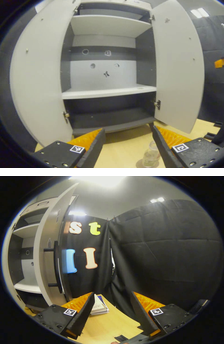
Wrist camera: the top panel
Can you tell how far the wooden table at pixel [120, 150] is from the camera (millimetres)? Return JSON.

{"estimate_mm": 379}

is the grey cabinet at pixel [109, 93] behind the spot at [192, 61] depth-wise
Return JSON.

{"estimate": true}

The wooden table at pixel [120, 150] from the grey cabinet at pixel [109, 93], distance (millimetres)? Return JSON.

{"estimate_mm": 377}

Depth estimate for the spot at [117, 56], please. (in millimetres) Return JSON.

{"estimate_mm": 672}

Find the distance between the spot at [106, 126] and the spot at [117, 56]. (in millimetres) Return JSON.

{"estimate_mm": 553}

From where the camera stands, is the spot at [183, 37] or the spot at [169, 78] closer? Return JSON.

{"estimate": "spot at [183, 37]"}

